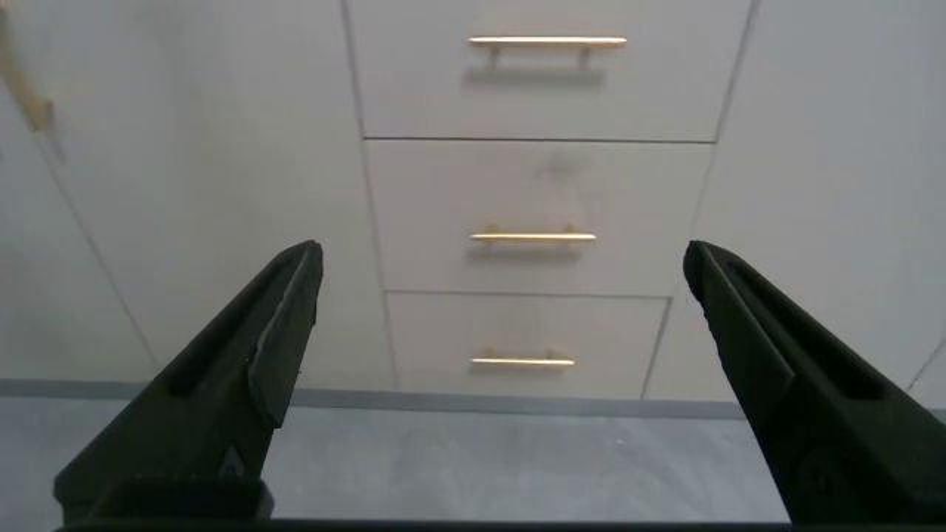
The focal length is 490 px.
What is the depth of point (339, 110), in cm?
52.4
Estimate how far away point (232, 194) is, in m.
0.596
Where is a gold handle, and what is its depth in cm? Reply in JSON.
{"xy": [37, 105], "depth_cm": 54.2}
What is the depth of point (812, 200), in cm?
56.1
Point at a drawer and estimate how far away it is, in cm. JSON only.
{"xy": [639, 90], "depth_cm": 49.6}
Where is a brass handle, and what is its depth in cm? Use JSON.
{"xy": [494, 235], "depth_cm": 59.8}
